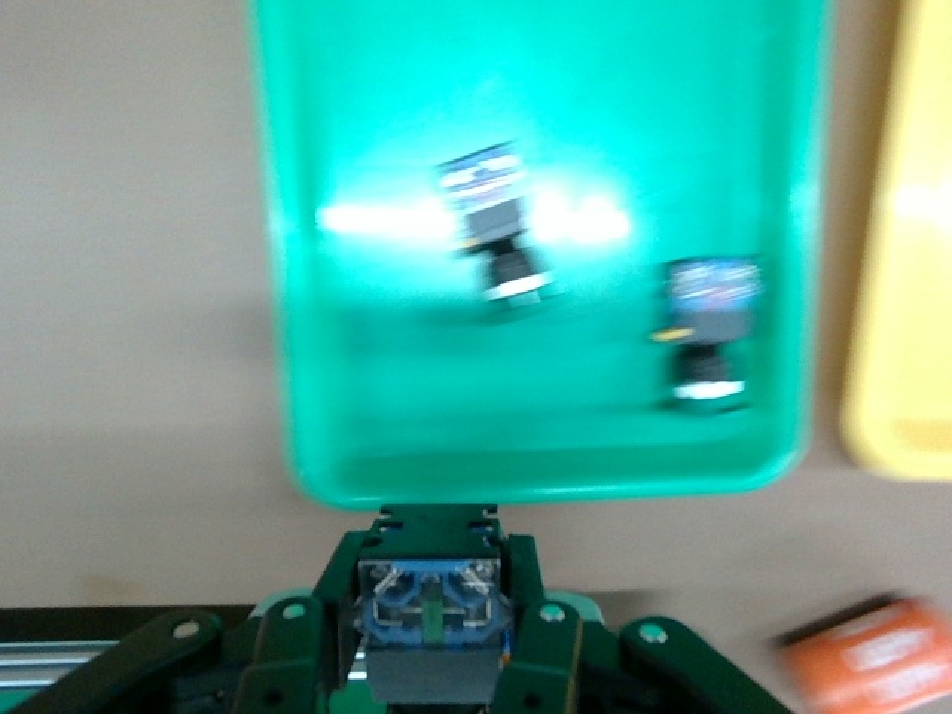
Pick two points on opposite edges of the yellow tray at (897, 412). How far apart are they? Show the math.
Actual size ≈ 21.3 cm
Edge pixels: (897, 45), (897, 476)
Apparent size = 476 - 45 = 431 px
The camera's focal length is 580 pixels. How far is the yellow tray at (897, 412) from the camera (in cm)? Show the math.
Depth = focal length * actual size / apparent size = 580 * 21.3 / 431 = 28.7 cm
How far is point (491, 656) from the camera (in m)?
0.132
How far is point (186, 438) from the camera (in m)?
0.301
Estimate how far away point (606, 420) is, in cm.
30.5
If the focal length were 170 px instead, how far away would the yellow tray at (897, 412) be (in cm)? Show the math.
Depth = focal length * actual size / apparent size = 170 * 21.3 / 431 = 8.4 cm
